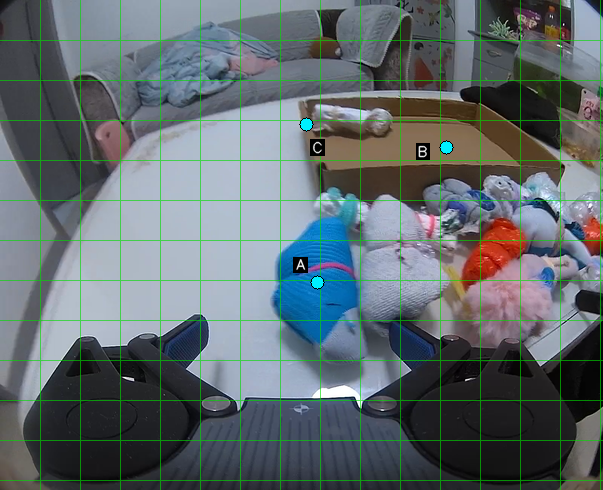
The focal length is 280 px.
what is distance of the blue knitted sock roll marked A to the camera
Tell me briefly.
0.14 metres.
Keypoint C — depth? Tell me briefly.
0.31 metres from the camera.
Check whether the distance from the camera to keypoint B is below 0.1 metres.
No.
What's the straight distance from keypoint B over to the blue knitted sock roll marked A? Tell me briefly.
It's about 0.32 metres.
